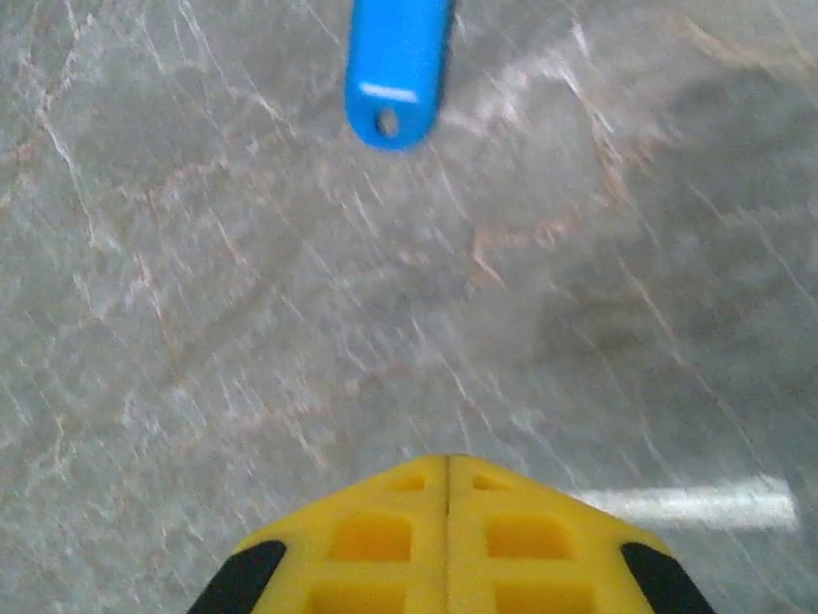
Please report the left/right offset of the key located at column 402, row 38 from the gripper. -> Left 1.0 cm.
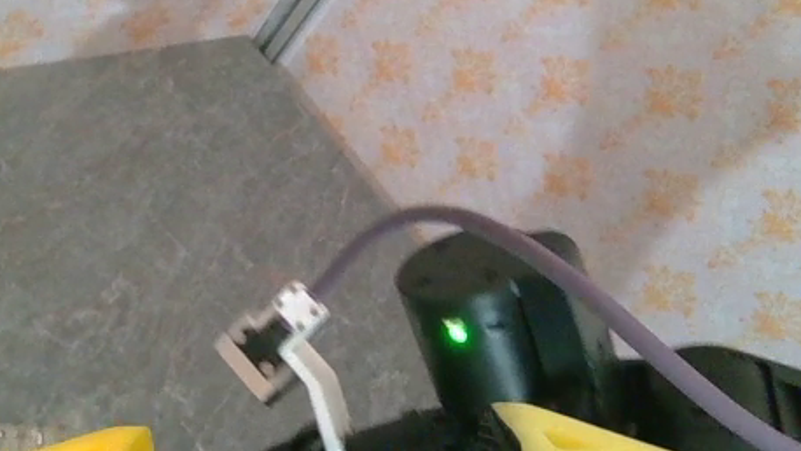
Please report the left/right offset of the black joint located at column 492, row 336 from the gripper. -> Right 6.4 cm.
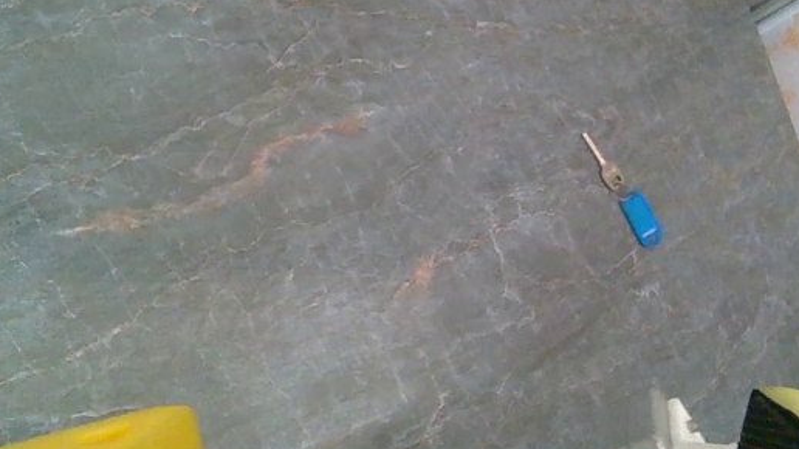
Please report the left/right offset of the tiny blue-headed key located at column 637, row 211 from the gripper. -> Right 13.4 cm.
